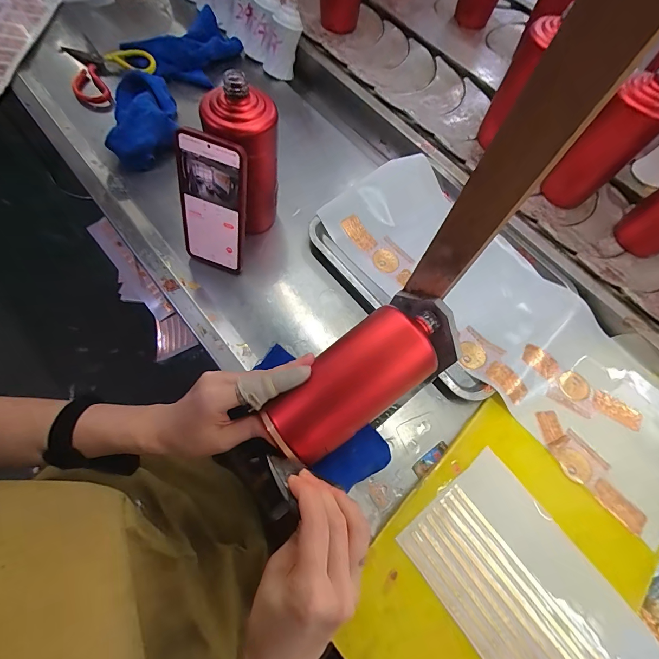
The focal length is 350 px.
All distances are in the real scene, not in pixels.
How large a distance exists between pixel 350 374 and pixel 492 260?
321 millimetres

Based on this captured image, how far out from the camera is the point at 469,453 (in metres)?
0.42

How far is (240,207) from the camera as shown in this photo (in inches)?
16.26

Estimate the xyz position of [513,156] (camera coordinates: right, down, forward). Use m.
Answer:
(0.119, -0.112, 0.227)

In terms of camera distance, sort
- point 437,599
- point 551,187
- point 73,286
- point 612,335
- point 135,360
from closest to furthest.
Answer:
point 437,599 → point 612,335 → point 551,187 → point 135,360 → point 73,286

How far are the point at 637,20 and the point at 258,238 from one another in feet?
1.45

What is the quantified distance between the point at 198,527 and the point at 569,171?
70.9cm

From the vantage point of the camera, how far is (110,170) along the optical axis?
21.34 inches

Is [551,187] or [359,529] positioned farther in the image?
[551,187]

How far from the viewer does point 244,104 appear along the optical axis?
365mm

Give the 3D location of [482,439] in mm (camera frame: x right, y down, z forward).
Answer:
(185, 133, 425)

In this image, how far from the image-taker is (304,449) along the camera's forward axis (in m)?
0.32

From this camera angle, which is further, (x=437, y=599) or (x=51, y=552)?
(x=437, y=599)

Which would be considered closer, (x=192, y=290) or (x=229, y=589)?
(x=229, y=589)

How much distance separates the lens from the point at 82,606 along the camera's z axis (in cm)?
20.7

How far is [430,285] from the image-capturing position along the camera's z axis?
1.172ft

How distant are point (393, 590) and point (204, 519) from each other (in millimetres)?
229

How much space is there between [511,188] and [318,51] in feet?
2.12

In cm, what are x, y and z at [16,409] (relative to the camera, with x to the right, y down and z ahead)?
(-30.7, 7.8, 34.3)

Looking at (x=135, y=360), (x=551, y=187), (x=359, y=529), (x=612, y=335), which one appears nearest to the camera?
(x=359, y=529)

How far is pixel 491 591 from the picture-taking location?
35.9 centimetres

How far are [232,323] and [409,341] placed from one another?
0.24 meters

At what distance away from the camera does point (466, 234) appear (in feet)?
0.94
